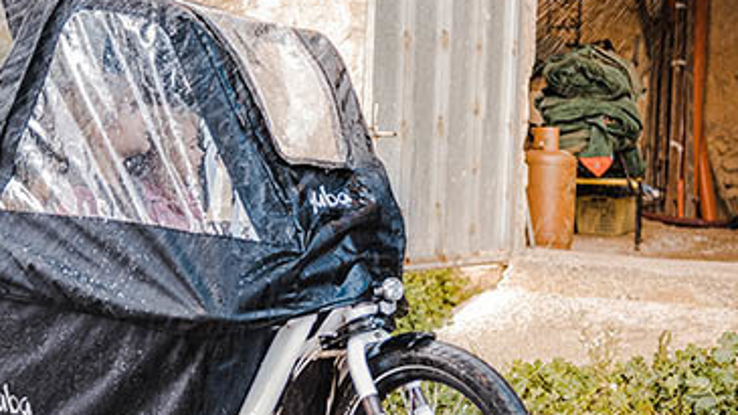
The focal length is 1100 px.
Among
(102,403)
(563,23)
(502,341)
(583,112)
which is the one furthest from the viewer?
(563,23)

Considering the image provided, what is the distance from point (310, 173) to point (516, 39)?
3.61 m

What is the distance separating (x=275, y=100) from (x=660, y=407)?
2.14 m

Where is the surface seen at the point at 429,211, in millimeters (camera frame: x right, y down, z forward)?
(322, 22, 5831)

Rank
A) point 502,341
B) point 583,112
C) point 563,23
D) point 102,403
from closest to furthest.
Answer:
point 102,403 < point 502,341 < point 583,112 < point 563,23

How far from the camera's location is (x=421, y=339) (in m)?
2.74

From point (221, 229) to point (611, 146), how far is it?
5292 mm

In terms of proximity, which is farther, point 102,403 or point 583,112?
point 583,112

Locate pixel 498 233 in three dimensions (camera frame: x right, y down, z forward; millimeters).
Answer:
(724, 147, 6142)

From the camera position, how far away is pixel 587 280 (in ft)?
19.0

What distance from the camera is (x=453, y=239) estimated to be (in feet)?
19.5

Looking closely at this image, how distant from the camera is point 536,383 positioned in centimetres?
446

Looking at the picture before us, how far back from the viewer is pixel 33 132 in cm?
292

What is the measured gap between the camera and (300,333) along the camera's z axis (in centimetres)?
276

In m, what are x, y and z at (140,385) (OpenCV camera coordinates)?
(-0.57, 0.44, 2.70)

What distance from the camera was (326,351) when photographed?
288cm

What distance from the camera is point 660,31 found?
9889 millimetres

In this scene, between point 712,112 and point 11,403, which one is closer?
point 11,403

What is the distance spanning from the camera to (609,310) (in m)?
5.55

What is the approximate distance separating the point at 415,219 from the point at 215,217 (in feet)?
10.3

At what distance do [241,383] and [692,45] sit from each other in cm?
794

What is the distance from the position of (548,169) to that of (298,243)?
14.2 feet
